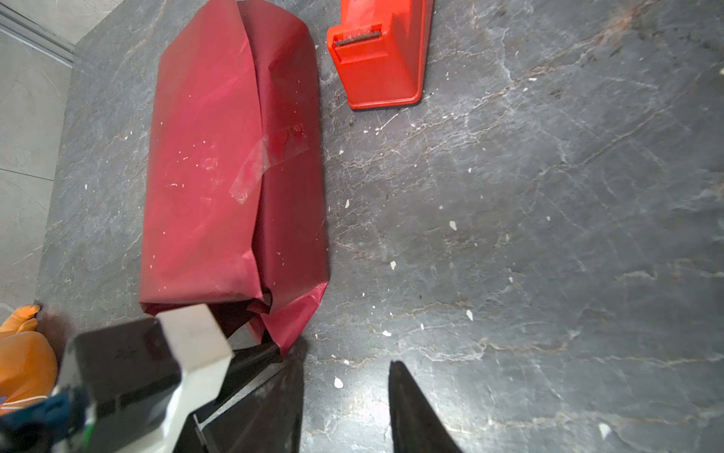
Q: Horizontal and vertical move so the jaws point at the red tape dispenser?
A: Needs 0.8 inches to the right and 4.4 inches up to point at the red tape dispenser.
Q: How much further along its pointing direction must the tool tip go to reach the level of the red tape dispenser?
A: 4.8 inches.
